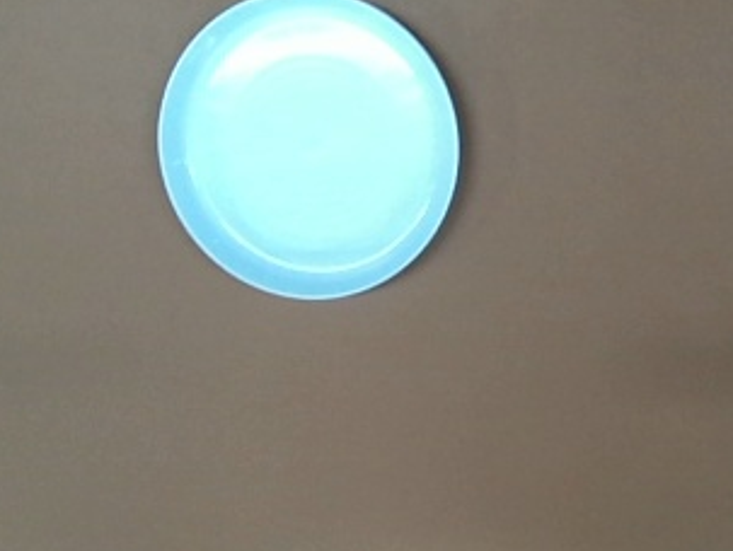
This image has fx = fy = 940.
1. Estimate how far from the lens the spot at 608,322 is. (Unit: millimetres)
574
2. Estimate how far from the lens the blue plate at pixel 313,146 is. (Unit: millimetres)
591
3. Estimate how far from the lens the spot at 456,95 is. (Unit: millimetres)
569
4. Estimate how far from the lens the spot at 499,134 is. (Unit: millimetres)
568
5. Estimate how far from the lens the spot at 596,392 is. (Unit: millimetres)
584
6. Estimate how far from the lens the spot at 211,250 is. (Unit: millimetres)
604
